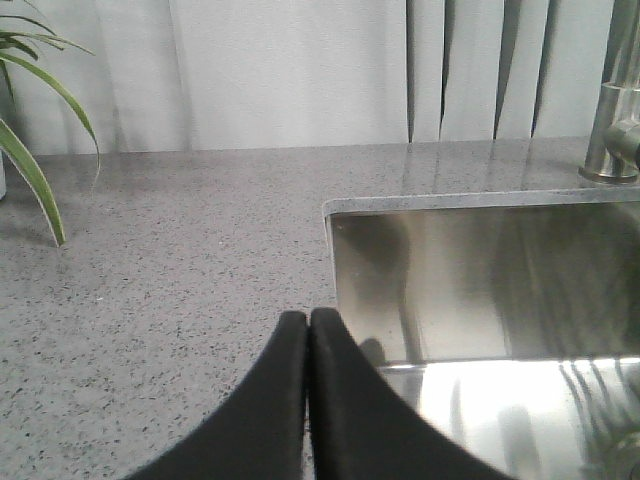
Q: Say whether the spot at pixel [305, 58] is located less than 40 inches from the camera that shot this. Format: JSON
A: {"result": true}
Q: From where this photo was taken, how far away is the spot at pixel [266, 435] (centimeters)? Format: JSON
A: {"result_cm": 6.8}
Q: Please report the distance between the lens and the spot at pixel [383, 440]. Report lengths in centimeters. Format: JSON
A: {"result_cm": 6.7}
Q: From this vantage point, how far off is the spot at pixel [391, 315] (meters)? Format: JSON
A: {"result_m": 0.524}
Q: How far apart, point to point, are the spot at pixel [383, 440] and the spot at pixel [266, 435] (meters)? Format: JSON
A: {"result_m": 0.016}
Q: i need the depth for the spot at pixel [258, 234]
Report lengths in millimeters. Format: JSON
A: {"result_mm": 412}
